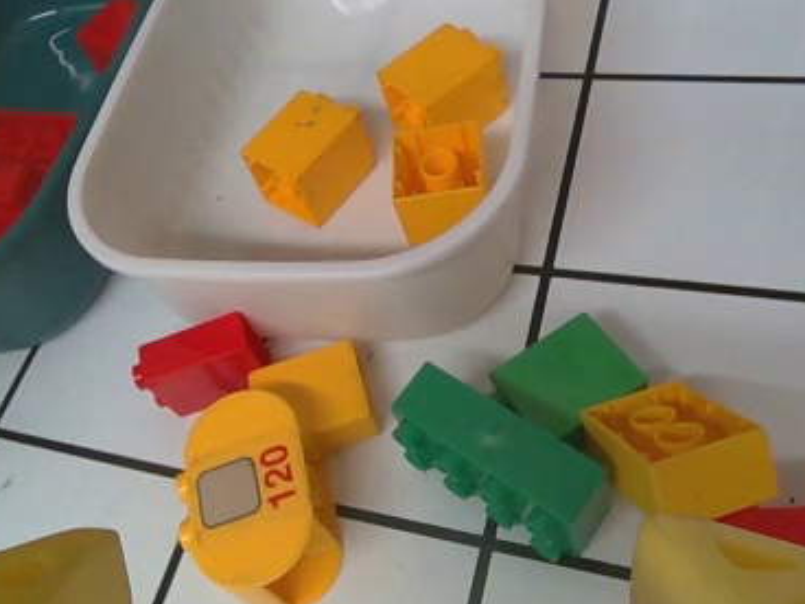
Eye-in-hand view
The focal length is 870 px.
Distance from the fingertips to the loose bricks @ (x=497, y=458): 157 mm.
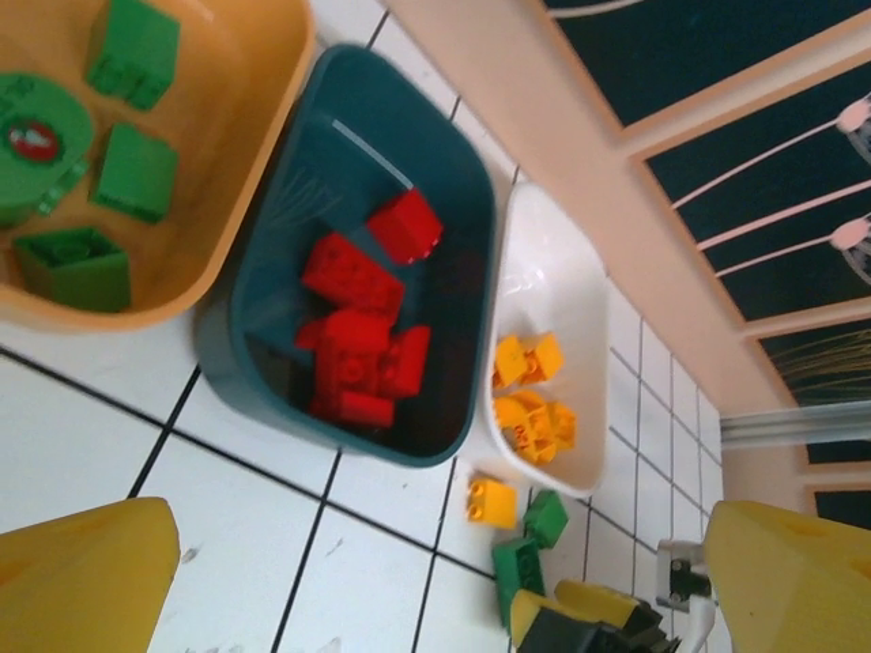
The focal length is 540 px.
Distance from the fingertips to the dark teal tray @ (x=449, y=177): 349 mm.
